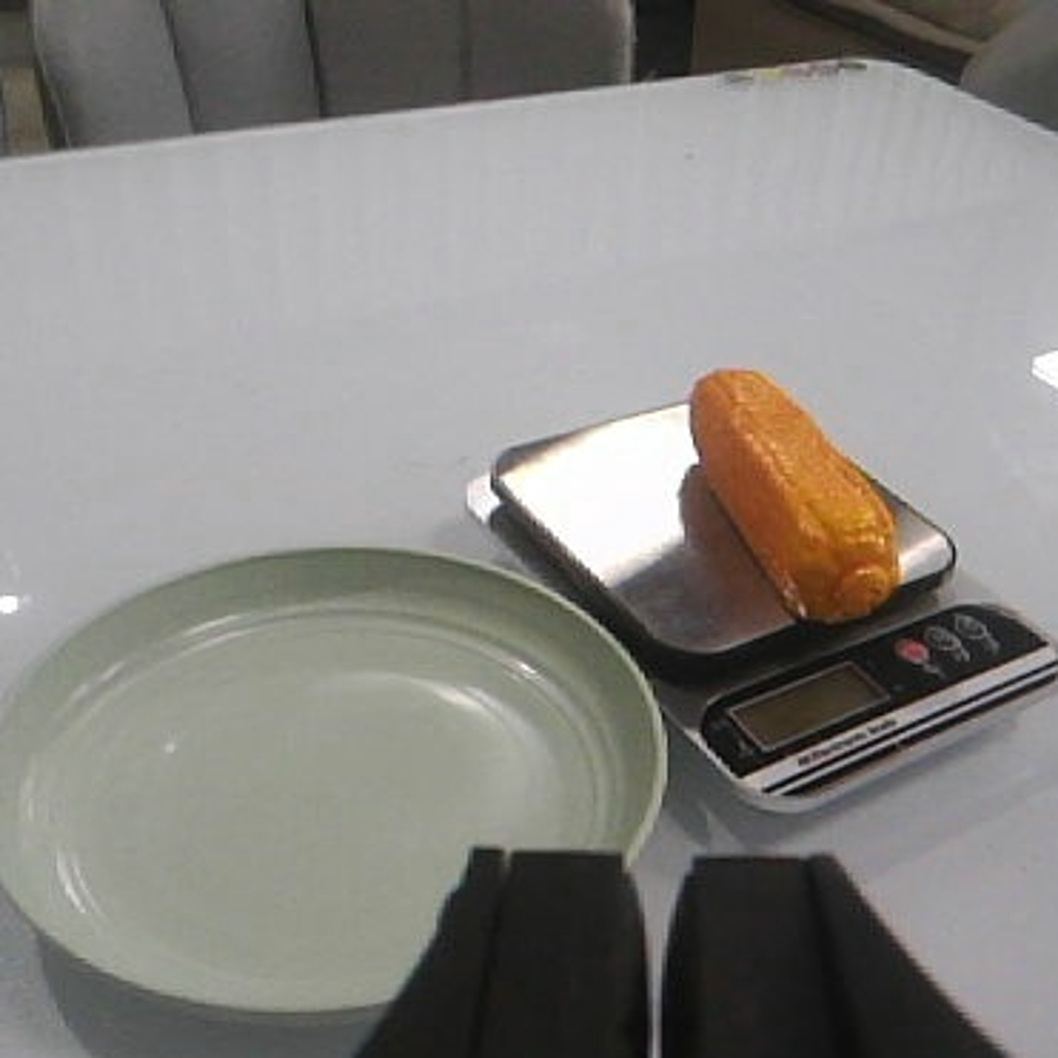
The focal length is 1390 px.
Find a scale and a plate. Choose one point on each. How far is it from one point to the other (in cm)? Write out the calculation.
Scale: pixel (805, 711), depth ~ 45.8 cm
Plate: pixel (240, 785), depth ~ 43.0 cm
Difference across the image ~ 17.7 cm
Depth difference = 45.8 - 43.0 = 2.8 cm
Distance = sqrt(difference across the image**2 + depth difference**2) = sqrt(17.7**2 + 2.8**2) = 17.9 cm
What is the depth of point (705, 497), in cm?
53.0
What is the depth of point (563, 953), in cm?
9.6
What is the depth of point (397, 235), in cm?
78.2
